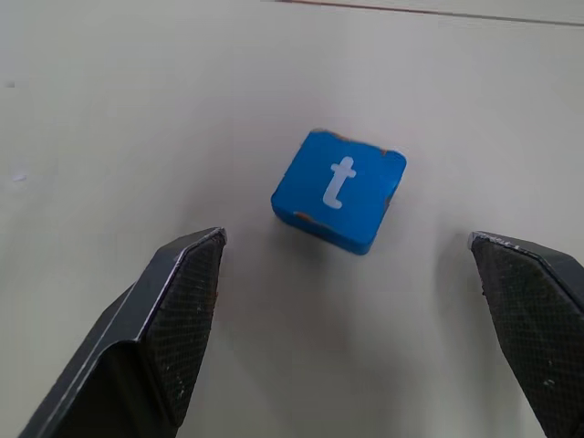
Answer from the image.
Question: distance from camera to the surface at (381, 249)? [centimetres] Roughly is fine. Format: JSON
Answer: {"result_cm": 10}

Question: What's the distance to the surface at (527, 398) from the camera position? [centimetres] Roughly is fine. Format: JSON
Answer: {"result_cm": 7}

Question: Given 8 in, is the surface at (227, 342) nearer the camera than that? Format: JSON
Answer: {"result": true}

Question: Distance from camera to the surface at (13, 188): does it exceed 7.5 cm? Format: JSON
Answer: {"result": true}

